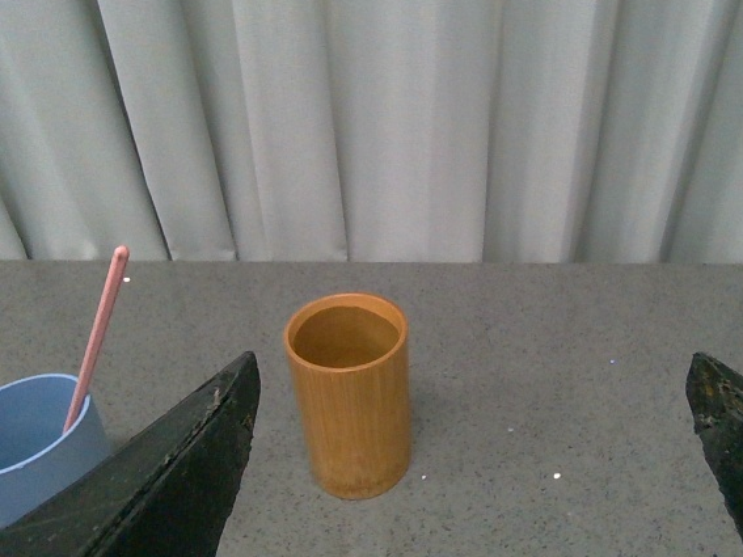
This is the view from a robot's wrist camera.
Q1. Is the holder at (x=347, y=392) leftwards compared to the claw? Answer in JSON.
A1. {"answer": true}

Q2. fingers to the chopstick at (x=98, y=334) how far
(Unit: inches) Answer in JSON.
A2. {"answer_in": 10.2}

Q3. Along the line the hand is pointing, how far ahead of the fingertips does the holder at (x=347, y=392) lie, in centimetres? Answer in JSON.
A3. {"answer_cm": 16.0}

